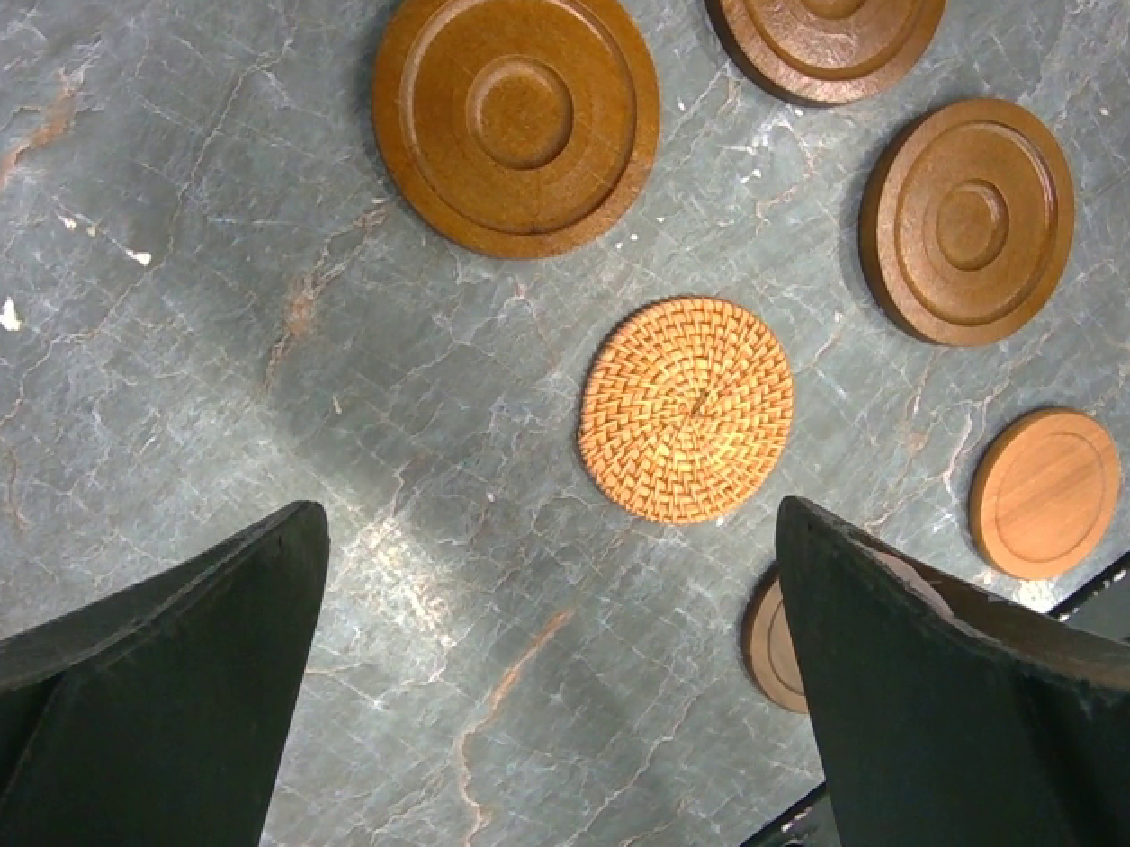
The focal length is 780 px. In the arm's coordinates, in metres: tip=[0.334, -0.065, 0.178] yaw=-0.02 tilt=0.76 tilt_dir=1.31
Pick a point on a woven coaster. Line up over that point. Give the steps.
Woven coaster: pixel (690, 383)
Going straight down, the gripper lands at: (455, 401)
Gap right in the image ≈ 0.099 m
Gap up in the image ≈ 0.005 m
Image right, in the arm's axes = (cos(yaw), sin(yaw)) = (cos(-0.02), sin(-0.02)) = (1.000, -0.020)
Image up, in the arm's axes = (-sin(yaw), cos(yaw)) = (0.020, 1.000)
Move = gap right × image right + gap up × image up = 0.099 × (1.000, -0.020) + 0.005 × (0.020, 1.000) = (0.099, 0.003) m
New position = tip + move = (0.334, -0.065) + (0.099, 0.003) = (0.433, -0.062) m
Distance to move = √(0.099² + 0.003²) = 0.099 m
Lined up to begin with (within 0.02 m)? 0.099 ≥ 0.02, so no
